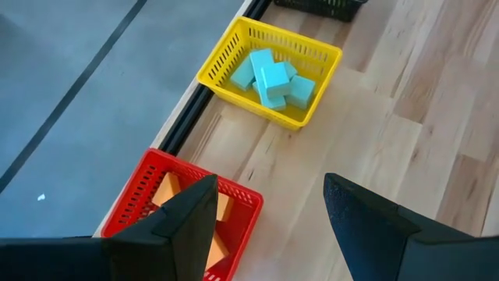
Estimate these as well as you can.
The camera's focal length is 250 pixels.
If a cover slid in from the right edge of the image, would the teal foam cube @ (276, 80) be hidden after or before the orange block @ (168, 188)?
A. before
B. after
A
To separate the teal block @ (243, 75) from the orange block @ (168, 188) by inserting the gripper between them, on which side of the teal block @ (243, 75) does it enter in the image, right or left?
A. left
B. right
A
